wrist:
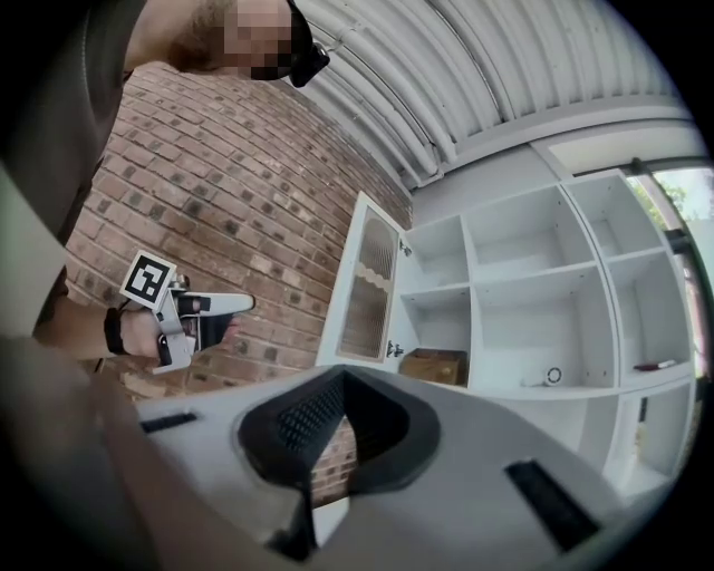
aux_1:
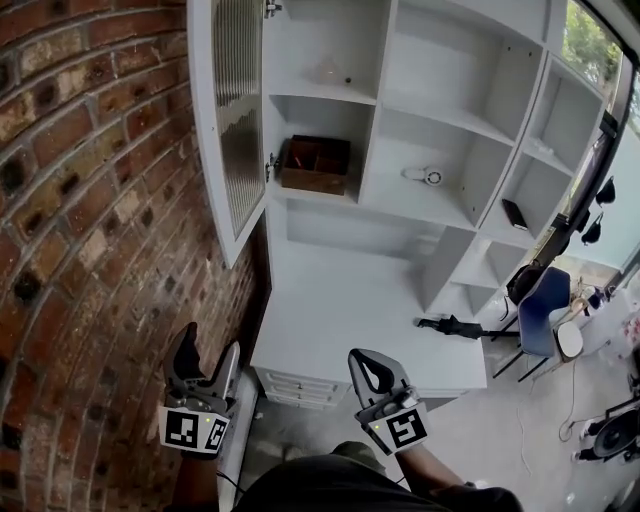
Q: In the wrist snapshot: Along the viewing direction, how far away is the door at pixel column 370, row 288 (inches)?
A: 21.9 inches.
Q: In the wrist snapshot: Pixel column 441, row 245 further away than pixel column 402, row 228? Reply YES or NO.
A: NO.
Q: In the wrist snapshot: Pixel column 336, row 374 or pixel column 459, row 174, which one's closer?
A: Pixel column 336, row 374.
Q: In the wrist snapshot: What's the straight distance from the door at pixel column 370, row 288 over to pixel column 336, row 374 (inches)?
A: 18.5 inches.
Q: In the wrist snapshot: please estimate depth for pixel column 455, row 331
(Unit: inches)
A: 24.9 inches.
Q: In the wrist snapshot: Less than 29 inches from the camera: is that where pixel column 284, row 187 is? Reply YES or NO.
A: YES.
